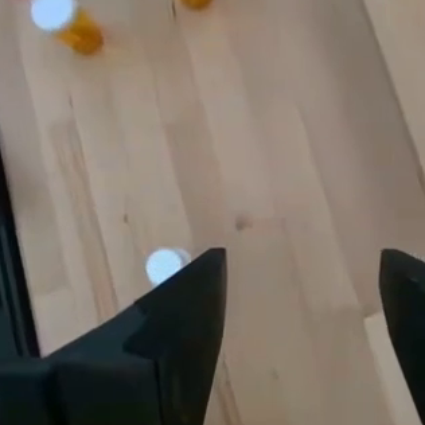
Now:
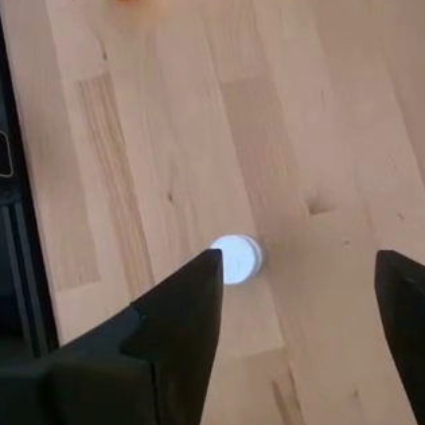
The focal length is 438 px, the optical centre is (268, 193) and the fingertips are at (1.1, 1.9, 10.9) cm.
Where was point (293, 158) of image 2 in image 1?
[223, 184]
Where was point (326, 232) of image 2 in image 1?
[249, 244]
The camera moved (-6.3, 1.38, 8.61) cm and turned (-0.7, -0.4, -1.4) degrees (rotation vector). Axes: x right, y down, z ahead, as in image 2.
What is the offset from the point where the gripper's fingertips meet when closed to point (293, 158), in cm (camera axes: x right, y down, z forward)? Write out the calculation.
Match in image 1: (223, 184)
Lens distortion: small
Corrected for the turn = (223, 184) rotated by (0.7, 0.4, 1.4) degrees = (226, 178)
Parallax in x = 226 - 293 = -67 px
Pixels from centre = 226 - 268 = -42 px
Depth = (focal length · move right - pixels from centre · move ahead) / parallax = (438 · (-6.3) - (-42) · 8.61) / (-67) = (-2759.4 - (-361.62)) / (-67) = -2397.78 / (-67) = 35.8 cm
Right of the camera = (x - centre x) · depth / focal length = (293 - 268) · 35.8 / 438 = 2.0 cm
Down from the camera = (y - centre y) · depth / focal length = (158 - 193) · 35.8 / 438 = -2.9 cm
Offset = (right, down, depth) - fingertips = (2.0, -2.9, 35.8) - (1.1, 1.9, 10.9) = (0.9, -4.8, 24.9) cm
If I closed now, would that point be between the fingertips? no
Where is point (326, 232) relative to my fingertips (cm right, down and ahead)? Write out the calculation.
Match in image 1: (249, 244)
Lens distortion: small
Corrected for the turn = (249, 244) rotated by (0.7, 0.4, 1.4) degrees = (251, 238)
Parallax in x = 251 - 326 = -75 px
Pixels from centre = 251 - 268 = -17 px
Depth = (focal length · move right - pixels from centre · move ahead) / parallax = (438 · (-6.3) - (-17) · 8.61) / (-75) = (-2759.4 - (-146.37)) / (-75) = -2613.03 / (-75) = 34.8 cm
Right of the camera = (x - centre x) · depth / focal length = (326 - 268) · 34.8 / 438 = 4.6 cm
Down from the camera = (y - centre y) · depth / focal length = (232 - 193) · 34.8 / 438 = 3.1 cm
Offset = (right, down, depth) - fingertips = (4.6, 3.1, 34.8) - (1.1, 1.9, 10.9) = (3.5, 1.2, 23.9) cm
If I closed now, would that point be between the fingertips? no
